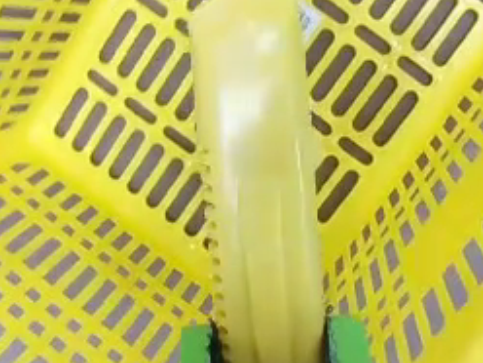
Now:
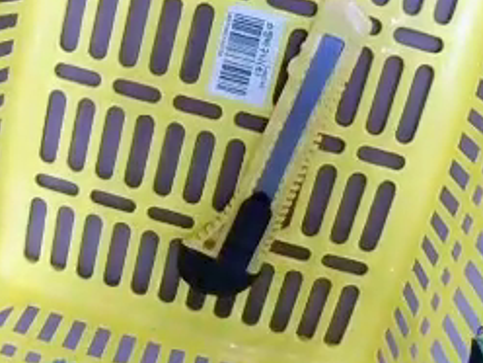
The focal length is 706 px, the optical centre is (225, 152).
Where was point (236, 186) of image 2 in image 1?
hidden
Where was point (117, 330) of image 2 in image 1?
[104, 213]
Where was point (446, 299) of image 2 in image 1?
[364, 266]
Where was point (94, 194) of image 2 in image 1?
[128, 100]
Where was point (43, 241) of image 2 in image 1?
[74, 123]
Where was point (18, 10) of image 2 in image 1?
out of view
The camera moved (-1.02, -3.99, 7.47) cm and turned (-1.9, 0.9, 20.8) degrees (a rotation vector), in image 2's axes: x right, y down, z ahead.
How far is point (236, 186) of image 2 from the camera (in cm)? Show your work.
Match in image 1: hidden, so can't triangulate
Depth ≈ 31.3 cm
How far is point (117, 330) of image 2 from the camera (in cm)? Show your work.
Match in image 1: (104, 213)
Lens distortion: too large to triangulate
Depth ≈ 32.6 cm
